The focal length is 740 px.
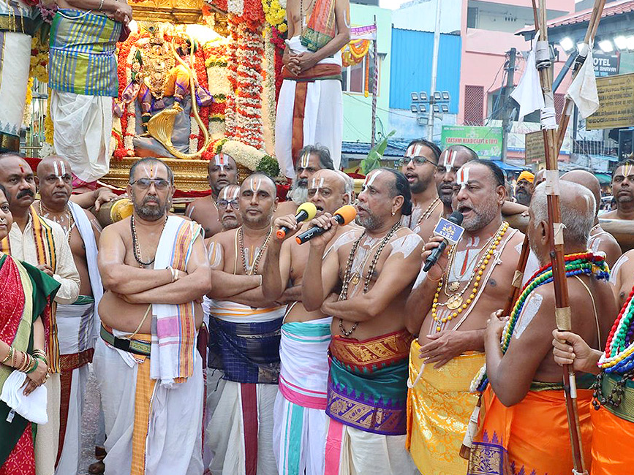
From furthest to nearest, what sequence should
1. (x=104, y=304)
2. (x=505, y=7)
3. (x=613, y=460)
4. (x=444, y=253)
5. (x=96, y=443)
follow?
(x=505, y=7), (x=96, y=443), (x=104, y=304), (x=444, y=253), (x=613, y=460)

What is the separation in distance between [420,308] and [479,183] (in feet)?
2.31

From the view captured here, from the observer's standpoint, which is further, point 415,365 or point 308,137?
point 308,137

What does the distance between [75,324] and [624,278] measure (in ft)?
11.0

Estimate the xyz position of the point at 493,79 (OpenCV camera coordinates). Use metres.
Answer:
(6.41, -5.73, 26.56)

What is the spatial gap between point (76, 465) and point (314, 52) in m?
4.29

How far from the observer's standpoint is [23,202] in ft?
14.5

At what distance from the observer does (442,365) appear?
3.60 meters

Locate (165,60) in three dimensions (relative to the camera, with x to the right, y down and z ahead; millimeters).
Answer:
(-1969, -2307, 9522)

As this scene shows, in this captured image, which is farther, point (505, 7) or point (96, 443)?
point (505, 7)

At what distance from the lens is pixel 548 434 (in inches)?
116

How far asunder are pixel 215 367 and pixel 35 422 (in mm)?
1332

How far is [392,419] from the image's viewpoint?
13.1 ft

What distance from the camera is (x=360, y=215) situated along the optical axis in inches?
164

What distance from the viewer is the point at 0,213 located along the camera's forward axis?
12.0 feet

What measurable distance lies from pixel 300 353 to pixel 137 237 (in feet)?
4.02

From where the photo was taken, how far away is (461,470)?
3.54 meters

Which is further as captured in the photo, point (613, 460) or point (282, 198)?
point (282, 198)

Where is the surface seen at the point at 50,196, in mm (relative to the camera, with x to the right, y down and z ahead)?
(-1813, -281, 5004)

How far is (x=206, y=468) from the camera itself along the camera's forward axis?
209 inches

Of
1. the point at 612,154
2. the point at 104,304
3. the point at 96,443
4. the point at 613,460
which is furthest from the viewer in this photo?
the point at 612,154

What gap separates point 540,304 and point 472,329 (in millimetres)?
791

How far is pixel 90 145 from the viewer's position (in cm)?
658
